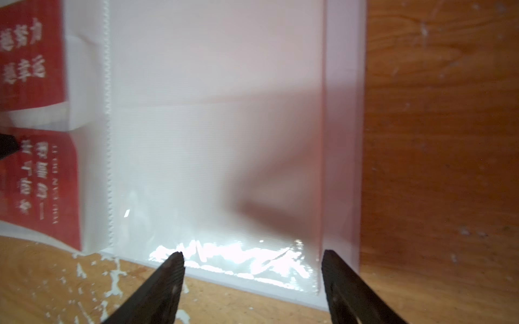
the red card at x=42, y=197 fingertip range	20 centimetres
